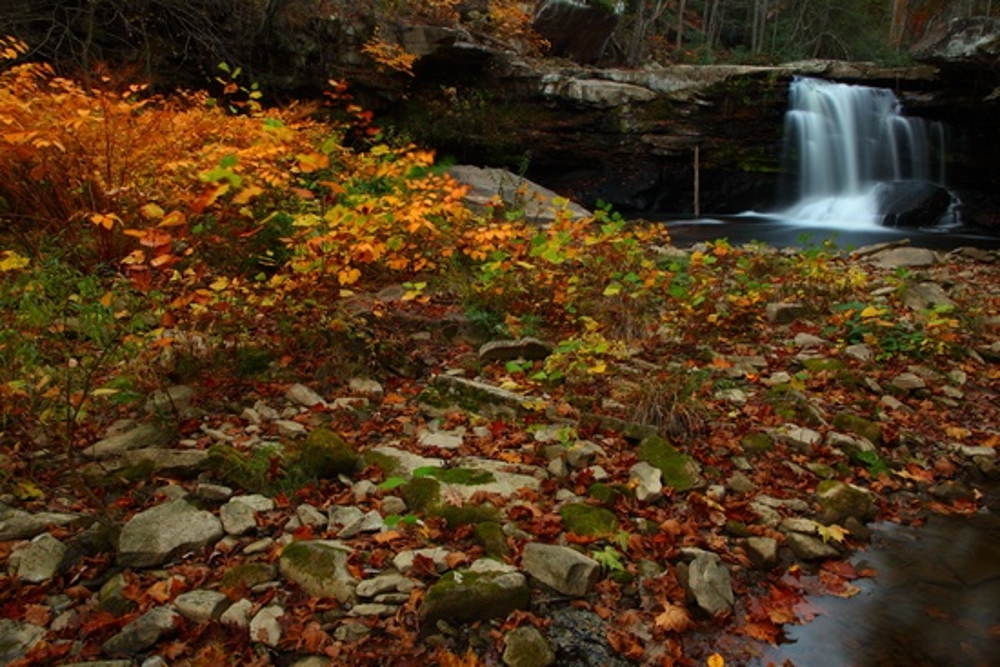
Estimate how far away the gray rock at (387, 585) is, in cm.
231.6
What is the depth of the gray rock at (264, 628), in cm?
212.5
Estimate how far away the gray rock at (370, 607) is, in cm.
223.2
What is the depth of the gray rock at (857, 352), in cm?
494.9
